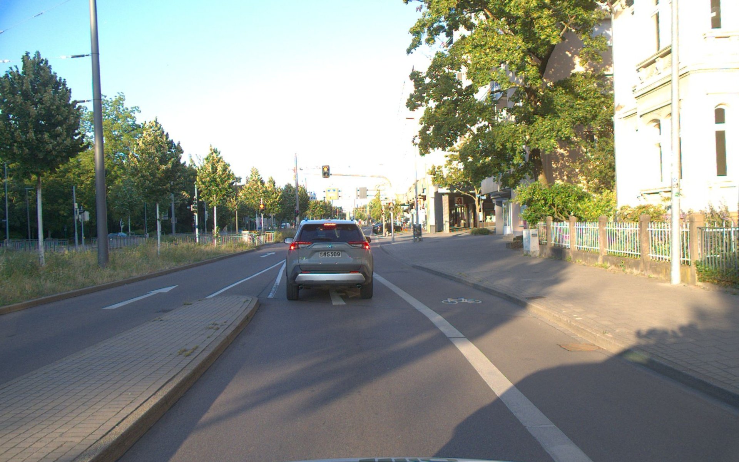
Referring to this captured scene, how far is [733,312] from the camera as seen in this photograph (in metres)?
8.80

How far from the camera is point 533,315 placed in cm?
1041

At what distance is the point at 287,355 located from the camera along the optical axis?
7.50 metres

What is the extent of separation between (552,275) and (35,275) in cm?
1434

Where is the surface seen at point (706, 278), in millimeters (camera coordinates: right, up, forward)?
(6247, -927, 11725)

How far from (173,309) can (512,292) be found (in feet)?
22.5

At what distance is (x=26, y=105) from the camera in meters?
17.2

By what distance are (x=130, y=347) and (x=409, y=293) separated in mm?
7720

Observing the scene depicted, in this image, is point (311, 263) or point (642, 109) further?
point (642, 109)

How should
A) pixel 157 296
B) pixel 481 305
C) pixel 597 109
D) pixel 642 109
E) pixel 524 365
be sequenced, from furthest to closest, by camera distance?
pixel 597 109 > pixel 642 109 > pixel 157 296 > pixel 481 305 > pixel 524 365

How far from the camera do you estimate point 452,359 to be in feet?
24.0

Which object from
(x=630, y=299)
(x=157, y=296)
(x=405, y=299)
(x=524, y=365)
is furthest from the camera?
(x=157, y=296)

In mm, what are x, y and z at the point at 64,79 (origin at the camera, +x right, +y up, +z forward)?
(-9107, 4120, 18197)

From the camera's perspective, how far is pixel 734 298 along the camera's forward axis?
992 cm

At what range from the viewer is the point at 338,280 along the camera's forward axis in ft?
40.3

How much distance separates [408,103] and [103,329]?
2104 centimetres

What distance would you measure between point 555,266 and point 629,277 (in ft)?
13.5

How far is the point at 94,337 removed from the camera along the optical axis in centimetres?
907

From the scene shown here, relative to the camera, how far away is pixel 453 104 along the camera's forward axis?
25859mm

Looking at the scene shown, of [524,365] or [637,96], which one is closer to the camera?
[524,365]

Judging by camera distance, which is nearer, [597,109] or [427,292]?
[427,292]

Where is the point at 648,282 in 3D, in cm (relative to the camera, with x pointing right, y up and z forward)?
(557, -107, 1270)

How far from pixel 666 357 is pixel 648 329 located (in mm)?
1465
